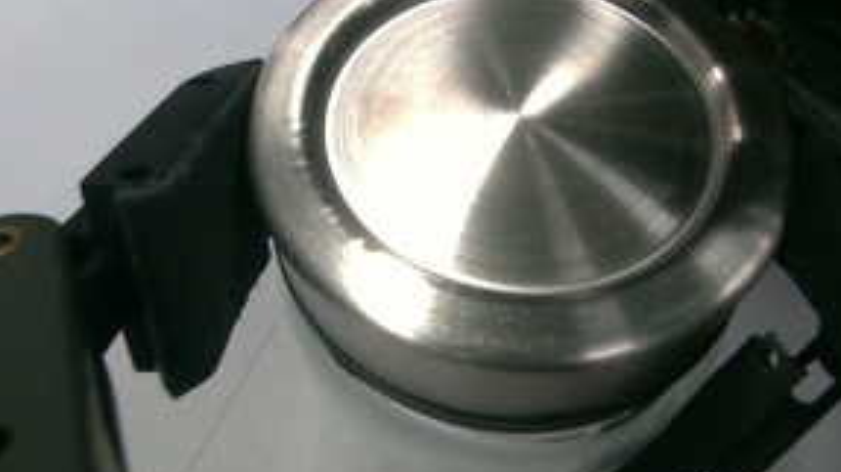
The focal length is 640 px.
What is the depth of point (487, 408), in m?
0.08
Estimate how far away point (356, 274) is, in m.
0.08
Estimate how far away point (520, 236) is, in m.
0.08
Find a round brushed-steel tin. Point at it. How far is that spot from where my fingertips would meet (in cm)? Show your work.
Where the fingertips would meet: pixel (500, 134), depth: about 10.8 cm
Round brushed-steel tin: pixel (520, 124), depth: about 8.8 cm
Ahead = object depth - fingertip depth = 8.8 - 10.8 = -2.0 cm
Right of the fingertips: about 0.2 cm
Down from the fingertips: about 0.0 cm
Straight-line distance = sqrt(ahead^2 + right^2 + down^2) = sqrt((-2.0)^2 + 0.2^2 + 0.0^2) = 2.0 cm
